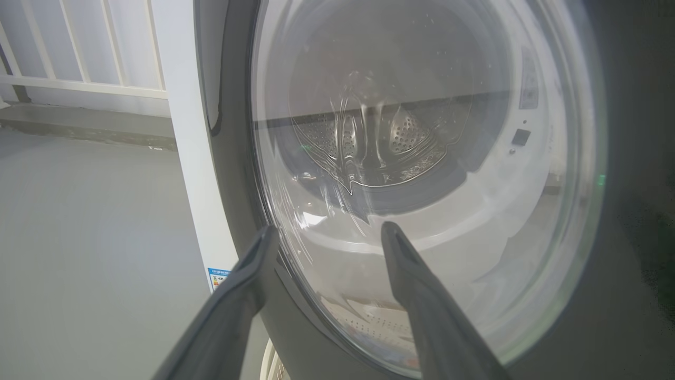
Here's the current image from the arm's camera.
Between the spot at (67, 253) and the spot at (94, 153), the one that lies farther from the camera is the spot at (94, 153).
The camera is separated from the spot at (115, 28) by 86 centimetres.
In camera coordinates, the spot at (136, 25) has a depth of 85 centimetres.
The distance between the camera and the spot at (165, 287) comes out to 59 centimetres.
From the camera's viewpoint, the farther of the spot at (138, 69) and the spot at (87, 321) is the spot at (138, 69).
